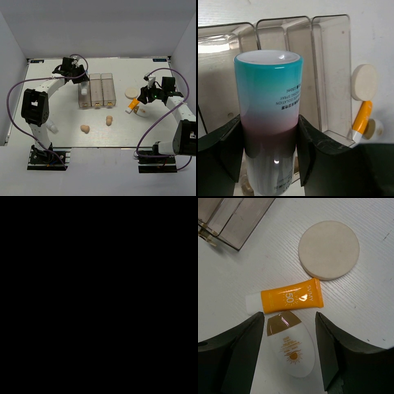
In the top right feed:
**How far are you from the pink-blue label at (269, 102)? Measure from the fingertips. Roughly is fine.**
About 0.05 m

